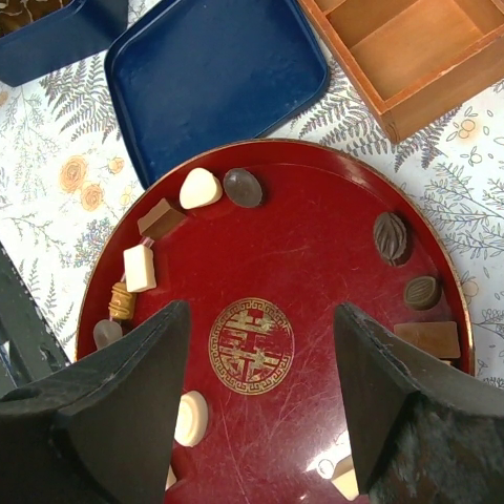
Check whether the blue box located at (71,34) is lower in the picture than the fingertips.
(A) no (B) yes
(A) no
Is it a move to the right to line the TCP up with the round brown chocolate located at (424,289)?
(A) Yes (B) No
(A) Yes
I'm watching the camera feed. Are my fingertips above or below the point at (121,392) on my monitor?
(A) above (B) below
(A) above
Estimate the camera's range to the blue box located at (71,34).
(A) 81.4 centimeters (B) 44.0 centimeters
(B) 44.0 centimeters
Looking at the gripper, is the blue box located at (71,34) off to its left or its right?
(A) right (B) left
(B) left
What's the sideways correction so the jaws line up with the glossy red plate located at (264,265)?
Right: 0.1 centimeters.
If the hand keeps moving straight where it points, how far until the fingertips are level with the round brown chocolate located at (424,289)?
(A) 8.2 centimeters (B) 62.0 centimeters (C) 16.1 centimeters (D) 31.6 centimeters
(A) 8.2 centimeters
